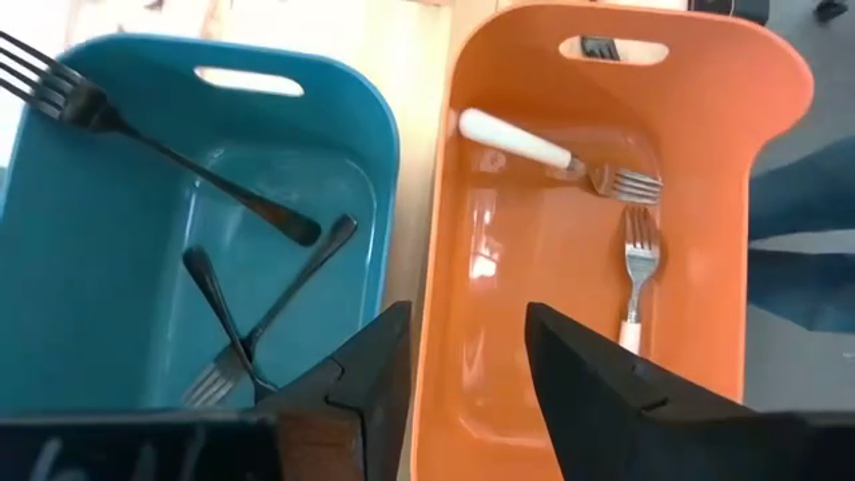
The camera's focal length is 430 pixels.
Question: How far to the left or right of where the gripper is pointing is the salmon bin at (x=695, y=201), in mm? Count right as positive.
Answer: 172

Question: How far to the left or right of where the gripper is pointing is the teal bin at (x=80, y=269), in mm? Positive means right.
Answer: -214

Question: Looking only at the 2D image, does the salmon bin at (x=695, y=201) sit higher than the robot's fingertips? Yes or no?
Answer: Yes.

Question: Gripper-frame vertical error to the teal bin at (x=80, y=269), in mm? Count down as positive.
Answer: 43

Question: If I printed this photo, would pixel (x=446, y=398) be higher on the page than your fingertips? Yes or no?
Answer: No.

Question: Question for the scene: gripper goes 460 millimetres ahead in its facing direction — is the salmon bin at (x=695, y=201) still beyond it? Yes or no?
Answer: No.

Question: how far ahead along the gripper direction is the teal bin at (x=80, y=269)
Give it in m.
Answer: 0.131

